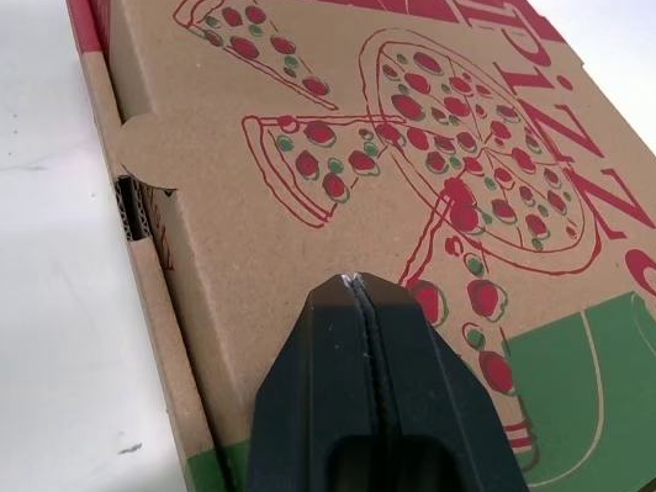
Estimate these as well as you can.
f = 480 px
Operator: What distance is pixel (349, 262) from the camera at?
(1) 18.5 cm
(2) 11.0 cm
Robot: 2
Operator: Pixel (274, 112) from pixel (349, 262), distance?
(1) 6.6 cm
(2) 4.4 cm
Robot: 2
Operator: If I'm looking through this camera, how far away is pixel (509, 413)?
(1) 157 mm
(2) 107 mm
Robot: 2
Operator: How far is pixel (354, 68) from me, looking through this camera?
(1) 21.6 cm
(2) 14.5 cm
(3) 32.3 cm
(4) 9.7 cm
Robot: 2
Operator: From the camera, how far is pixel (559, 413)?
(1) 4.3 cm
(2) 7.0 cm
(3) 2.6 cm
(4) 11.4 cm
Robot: 4
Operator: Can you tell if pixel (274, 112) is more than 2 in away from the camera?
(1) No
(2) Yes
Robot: 2
